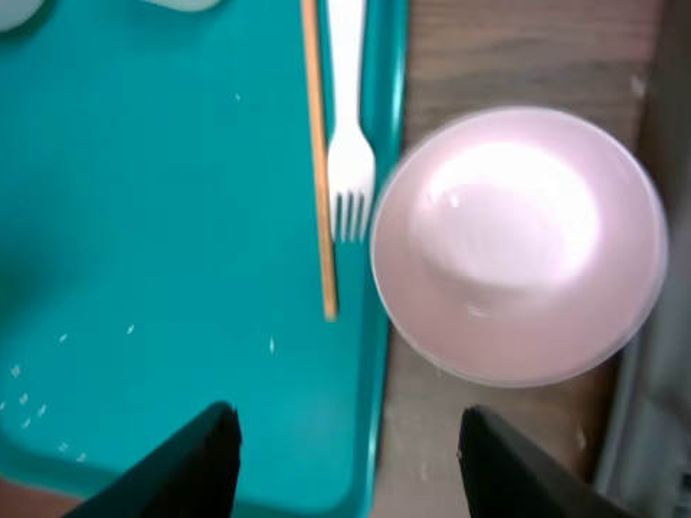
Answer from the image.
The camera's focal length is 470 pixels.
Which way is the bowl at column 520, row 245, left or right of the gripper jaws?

Right, as far as I can tell.

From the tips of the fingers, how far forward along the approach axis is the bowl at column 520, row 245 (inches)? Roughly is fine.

Approx. 5 in.

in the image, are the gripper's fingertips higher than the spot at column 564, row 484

Yes.

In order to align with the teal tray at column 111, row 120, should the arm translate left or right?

Pretty sure it's left.

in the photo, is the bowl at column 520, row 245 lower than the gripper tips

No.

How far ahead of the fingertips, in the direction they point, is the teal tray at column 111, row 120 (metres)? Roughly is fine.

That'd be 0.21 m.

